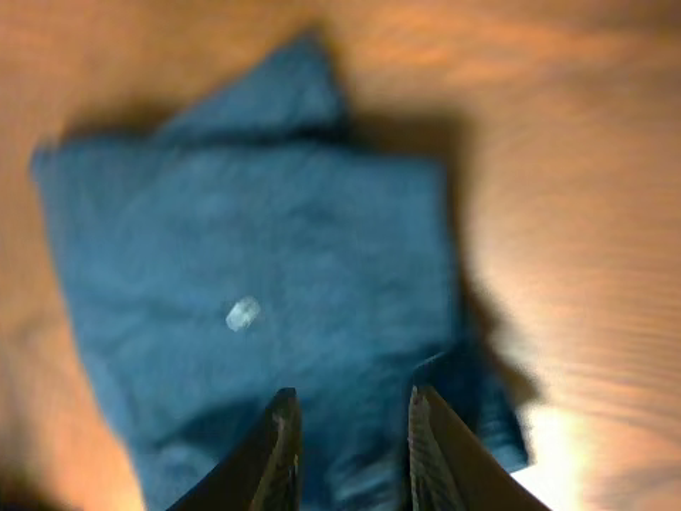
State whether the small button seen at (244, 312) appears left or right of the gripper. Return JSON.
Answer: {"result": "left"}
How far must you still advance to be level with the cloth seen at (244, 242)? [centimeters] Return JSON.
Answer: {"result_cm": 16.5}
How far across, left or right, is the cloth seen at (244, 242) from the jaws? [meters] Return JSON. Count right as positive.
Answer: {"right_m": -0.061}
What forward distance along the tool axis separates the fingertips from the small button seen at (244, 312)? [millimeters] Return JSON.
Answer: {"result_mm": 159}
